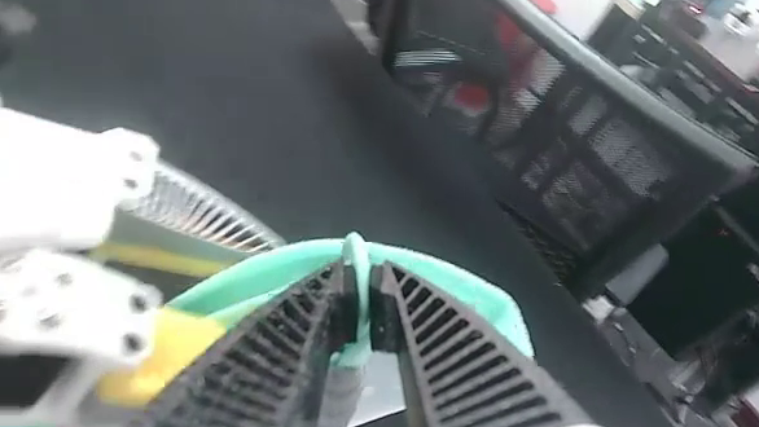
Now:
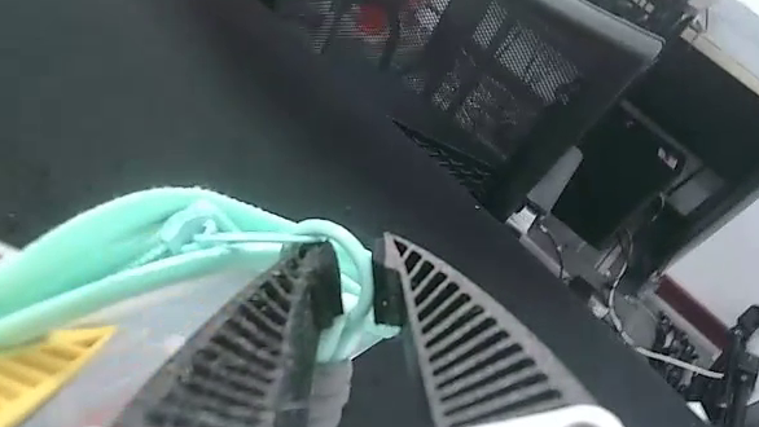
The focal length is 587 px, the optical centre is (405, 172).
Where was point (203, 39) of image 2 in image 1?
[332, 99]
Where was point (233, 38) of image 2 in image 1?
[356, 100]
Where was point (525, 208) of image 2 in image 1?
[602, 297]
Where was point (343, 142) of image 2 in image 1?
[439, 205]
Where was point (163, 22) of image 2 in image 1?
[302, 81]
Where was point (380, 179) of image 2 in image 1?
[467, 243]
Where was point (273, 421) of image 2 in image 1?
on the gripper
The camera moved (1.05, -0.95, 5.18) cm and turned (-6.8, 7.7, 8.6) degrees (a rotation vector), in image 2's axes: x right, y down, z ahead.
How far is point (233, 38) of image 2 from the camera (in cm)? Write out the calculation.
Same point in image 1: (356, 100)
Lens distortion: small
Corrected for the turn = (356, 100) rotated by (6.8, -7.7, -8.6) degrees = (257, 40)
Disparity in x = 257 - 233 = 24 px
Pixels from centre = 257 - 405 = -148 px
Depth = (focal length · move right - pixels from centre · move ahead) / disparity = (587 · 1.05 - (-148) · 5.18) / 24 = (616.35 - (-766.64)) / 24 = 1382.99 / 24 = 57.6 cm
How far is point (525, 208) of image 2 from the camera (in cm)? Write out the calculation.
Same point in image 1: (602, 297)
Lens distortion: small
Corrected for the turn = (602, 297) rotated by (6.8, -7.7, -8.6) degrees = (526, 199)
Disparity in y = 199 - 208 = -9 px, too small to triangulate
Depth ≈ 84.4 cm
